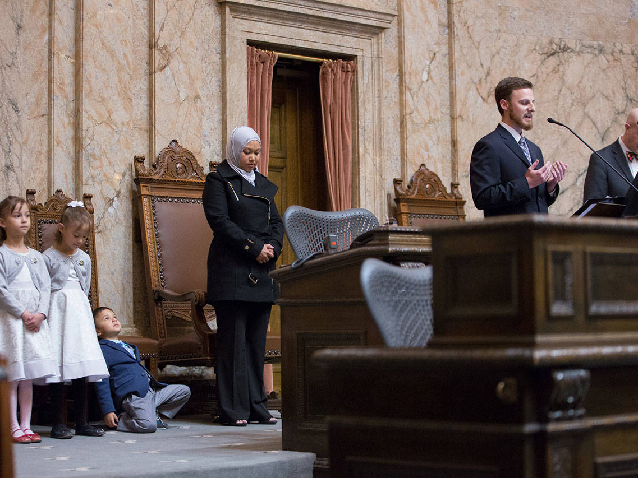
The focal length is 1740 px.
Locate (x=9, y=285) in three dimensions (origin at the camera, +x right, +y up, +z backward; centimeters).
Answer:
(-142, -21, -801)

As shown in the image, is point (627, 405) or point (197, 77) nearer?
point (627, 405)

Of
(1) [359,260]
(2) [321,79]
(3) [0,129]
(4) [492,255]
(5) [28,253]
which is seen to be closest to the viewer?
(4) [492,255]

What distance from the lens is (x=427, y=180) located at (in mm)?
13833

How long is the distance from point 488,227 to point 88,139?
27.2 feet

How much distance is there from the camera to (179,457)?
6.66m

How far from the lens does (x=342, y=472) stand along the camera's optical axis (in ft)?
12.4

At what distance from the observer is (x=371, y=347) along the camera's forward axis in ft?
12.5

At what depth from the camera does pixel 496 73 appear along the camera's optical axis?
15003 mm

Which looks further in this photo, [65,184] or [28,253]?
[65,184]

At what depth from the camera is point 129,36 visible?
1187 centimetres

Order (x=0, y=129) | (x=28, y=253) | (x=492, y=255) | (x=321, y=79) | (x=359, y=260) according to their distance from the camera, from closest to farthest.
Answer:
(x=492, y=255), (x=359, y=260), (x=28, y=253), (x=0, y=129), (x=321, y=79)

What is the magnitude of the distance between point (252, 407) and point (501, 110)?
2476mm

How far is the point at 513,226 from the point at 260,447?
404 centimetres

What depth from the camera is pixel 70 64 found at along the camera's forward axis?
11.5 metres

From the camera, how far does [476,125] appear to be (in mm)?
14675

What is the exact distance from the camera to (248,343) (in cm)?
912

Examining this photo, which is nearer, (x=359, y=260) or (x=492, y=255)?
(x=492, y=255)

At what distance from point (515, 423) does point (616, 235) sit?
20.3 inches

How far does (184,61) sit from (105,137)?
3.42ft

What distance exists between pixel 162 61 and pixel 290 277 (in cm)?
528

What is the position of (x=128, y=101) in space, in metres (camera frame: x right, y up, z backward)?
(-1.29, 0.94, -11.82)

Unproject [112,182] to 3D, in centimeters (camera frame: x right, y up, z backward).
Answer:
(-137, 38, -1157)
